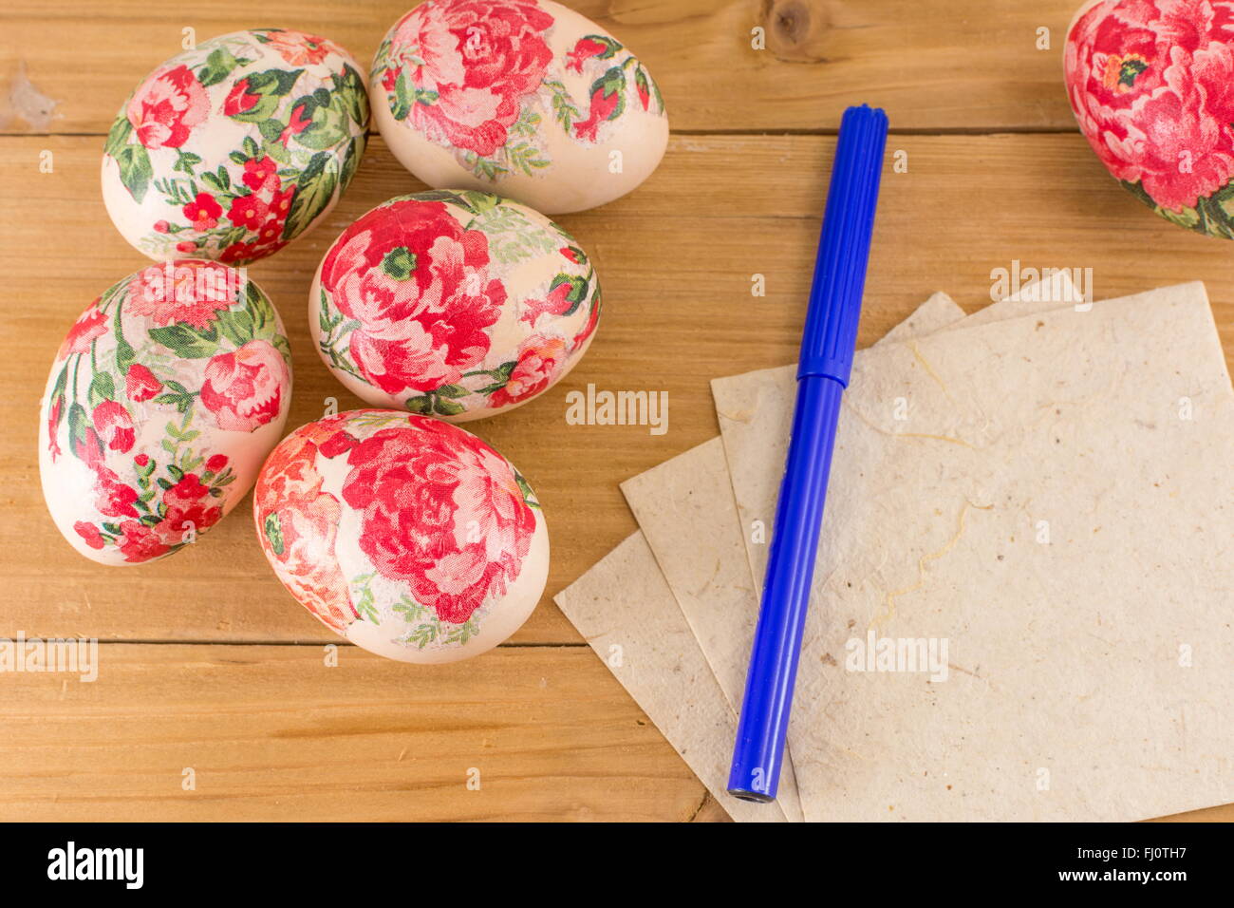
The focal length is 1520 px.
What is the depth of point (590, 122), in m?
0.29
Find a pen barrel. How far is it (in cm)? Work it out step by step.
Location: (807, 451)
Edge pixels: (753, 797), (867, 110)
Apparent size = sqrt((867 - 753)**2 + (797 - 110)**2) = 696 px
Real size ~ 13.7 cm
Distance = focal length * real size / apparent size = 1520 * 13.7 / 696 = 29.9 cm
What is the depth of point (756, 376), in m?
0.31
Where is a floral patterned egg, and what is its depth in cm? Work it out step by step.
Location: (161, 410)
Edge pixels: (87, 556), (233, 270)
Apparent size = sqrt((233 - 87)**2 + (556 - 270)**2) = 321 px
Real size ~ 5.9 cm
Distance = focal length * real size / apparent size = 1520 * 5.9 / 321 = 27.9 cm
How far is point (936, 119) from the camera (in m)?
0.32
